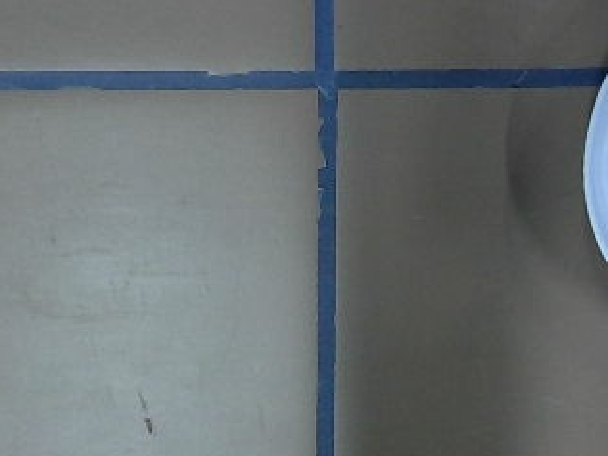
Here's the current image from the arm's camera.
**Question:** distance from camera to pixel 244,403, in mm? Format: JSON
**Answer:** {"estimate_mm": 506}

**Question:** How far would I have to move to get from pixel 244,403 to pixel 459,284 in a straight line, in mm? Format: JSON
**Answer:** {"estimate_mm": 140}

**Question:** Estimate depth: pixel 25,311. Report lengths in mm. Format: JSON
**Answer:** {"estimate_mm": 498}

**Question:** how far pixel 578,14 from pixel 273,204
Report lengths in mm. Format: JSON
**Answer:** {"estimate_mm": 190}

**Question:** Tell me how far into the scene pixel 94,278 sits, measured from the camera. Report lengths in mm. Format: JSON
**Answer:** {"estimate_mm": 495}

